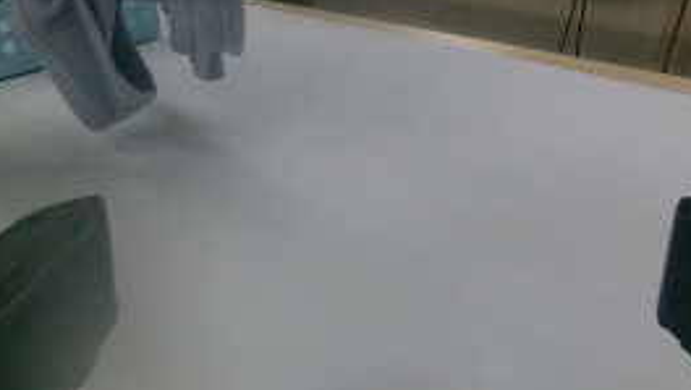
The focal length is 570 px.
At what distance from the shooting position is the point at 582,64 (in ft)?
1.668

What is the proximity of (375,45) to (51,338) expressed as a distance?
439 mm

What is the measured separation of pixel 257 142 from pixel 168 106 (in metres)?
0.086

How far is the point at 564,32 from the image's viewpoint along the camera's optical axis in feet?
4.714

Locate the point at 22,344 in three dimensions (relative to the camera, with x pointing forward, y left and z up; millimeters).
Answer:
(63, 36, -17)

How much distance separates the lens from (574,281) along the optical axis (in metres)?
0.228

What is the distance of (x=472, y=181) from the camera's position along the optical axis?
0.959ft

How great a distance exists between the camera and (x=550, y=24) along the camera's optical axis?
4.739 ft

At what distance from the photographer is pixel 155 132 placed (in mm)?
343

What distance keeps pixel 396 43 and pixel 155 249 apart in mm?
315

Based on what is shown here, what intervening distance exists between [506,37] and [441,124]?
1.292m

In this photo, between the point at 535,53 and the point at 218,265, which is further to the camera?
the point at 535,53

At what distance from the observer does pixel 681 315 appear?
3.51 inches

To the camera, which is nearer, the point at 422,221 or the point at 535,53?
the point at 422,221

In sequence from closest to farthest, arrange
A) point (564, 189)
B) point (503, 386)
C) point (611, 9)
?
point (503, 386) → point (564, 189) → point (611, 9)

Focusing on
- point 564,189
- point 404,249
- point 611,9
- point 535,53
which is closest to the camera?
point 404,249

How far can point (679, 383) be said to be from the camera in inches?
7.31

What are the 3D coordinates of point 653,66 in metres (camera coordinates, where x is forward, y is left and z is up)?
(1.357, -0.734, 0.307)

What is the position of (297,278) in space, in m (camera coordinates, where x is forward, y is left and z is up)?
(0.230, 0.020, -0.034)

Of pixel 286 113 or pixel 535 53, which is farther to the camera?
pixel 535 53

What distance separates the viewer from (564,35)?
1.439 meters

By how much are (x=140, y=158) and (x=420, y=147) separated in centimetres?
15.7
